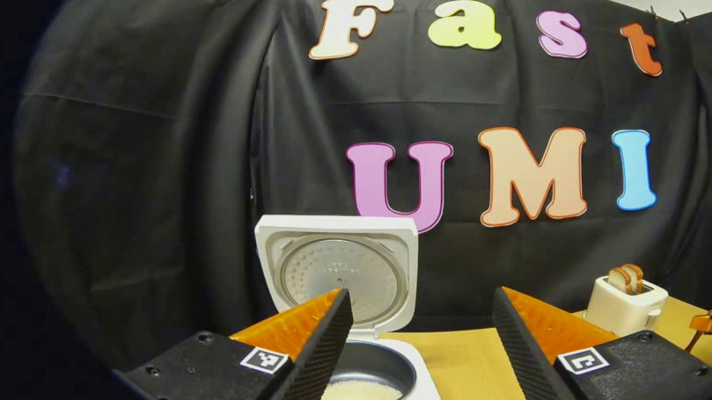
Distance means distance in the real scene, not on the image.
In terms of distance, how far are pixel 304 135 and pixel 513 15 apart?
0.82 metres

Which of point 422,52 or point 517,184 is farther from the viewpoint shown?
point 422,52

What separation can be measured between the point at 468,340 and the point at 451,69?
2.734 ft

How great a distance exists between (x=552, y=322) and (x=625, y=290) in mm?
554

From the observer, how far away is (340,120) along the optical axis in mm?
797

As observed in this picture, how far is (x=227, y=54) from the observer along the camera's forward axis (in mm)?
675

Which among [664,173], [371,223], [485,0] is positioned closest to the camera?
[371,223]

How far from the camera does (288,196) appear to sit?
828 millimetres

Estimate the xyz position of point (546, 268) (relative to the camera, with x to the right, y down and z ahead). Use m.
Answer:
(0.513, 0.240, 0.633)

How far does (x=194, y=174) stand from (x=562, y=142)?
0.98 m

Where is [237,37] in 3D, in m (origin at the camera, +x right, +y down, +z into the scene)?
(-0.418, -0.548, 0.695)

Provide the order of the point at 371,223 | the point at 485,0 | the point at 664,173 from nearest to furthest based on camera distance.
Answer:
the point at 371,223, the point at 664,173, the point at 485,0

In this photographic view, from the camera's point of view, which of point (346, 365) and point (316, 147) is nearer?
point (346, 365)

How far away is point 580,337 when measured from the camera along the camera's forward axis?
7.2cm

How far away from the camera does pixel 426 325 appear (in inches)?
28.96

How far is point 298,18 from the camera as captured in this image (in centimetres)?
85.9

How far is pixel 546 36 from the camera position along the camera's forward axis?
0.59 m

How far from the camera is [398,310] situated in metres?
0.43

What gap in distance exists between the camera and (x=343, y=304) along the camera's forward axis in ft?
0.48

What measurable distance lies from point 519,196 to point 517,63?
0.45 metres

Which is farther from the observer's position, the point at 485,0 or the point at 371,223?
the point at 485,0

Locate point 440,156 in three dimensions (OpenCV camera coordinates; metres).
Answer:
(0.217, -0.128, 0.692)

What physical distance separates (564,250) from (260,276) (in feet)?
3.00
